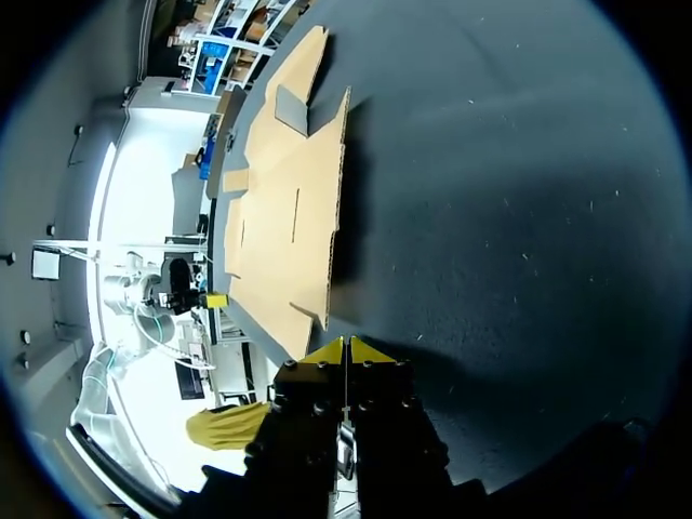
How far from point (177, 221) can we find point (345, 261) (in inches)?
131.14

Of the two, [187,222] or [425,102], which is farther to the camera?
[187,222]

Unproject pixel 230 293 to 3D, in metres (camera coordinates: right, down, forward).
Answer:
(-0.201, 0.057, 0.351)

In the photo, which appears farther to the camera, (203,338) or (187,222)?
(187,222)

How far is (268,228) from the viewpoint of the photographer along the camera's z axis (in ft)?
0.75

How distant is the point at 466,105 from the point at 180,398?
367.5 centimetres

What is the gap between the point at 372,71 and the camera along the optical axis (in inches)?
4.43

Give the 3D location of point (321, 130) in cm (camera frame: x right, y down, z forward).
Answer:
(-2.1, -10.0, 15.4)

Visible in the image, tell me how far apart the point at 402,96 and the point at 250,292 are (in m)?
0.27

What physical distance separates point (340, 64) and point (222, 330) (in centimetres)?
152.6

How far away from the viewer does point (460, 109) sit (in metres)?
0.07

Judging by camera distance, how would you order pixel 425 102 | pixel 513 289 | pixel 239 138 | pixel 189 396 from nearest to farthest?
pixel 513 289
pixel 425 102
pixel 239 138
pixel 189 396

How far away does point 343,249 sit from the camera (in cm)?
12.9

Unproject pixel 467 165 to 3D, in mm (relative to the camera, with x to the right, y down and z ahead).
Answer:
(45, -35, 72)

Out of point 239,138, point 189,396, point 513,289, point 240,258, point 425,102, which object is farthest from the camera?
point 189,396

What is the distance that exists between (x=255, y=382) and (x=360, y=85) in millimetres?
3839

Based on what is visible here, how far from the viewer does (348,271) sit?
124mm

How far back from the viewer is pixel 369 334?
0.11 metres

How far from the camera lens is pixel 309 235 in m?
0.16

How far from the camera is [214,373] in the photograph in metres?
2.34

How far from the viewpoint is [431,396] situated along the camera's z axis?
79mm

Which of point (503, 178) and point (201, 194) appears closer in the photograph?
point (503, 178)

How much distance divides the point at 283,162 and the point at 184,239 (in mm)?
1441
